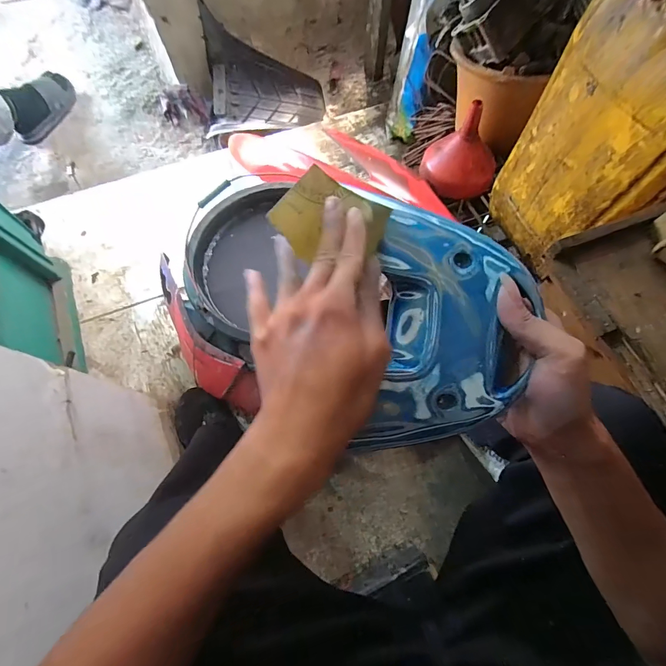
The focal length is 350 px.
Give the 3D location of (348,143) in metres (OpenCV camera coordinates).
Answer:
(0.034, -0.395, 0.728)

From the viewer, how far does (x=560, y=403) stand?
0.713ft

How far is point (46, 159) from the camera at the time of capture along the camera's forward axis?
44.97 inches

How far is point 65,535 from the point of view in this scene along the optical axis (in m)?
0.363

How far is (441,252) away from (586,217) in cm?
36.9

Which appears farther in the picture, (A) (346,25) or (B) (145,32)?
(B) (145,32)

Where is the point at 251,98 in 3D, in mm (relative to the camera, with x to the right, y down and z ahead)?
(-244, -707, 1059)

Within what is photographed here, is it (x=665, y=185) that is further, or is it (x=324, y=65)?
(x=324, y=65)

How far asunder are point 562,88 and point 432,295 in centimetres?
40.0

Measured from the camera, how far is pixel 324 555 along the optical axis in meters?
0.685

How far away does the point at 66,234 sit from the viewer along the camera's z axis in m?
0.902

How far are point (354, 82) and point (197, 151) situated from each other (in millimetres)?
543

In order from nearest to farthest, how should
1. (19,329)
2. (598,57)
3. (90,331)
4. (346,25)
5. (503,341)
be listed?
(503,341) < (598,57) < (19,329) < (90,331) < (346,25)

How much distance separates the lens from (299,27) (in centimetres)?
107.5

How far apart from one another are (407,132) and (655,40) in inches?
27.06

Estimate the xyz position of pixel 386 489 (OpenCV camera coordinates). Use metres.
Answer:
(0.115, 0.330, 0.732)

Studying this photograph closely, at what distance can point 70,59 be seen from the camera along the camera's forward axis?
131.5cm

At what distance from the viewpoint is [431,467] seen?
29.30 inches

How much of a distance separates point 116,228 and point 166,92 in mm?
520

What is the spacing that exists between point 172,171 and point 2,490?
0.957 m

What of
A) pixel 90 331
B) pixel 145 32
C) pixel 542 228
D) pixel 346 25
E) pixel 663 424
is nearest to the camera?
pixel 663 424

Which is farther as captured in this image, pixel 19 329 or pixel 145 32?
pixel 145 32

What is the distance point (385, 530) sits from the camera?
700mm
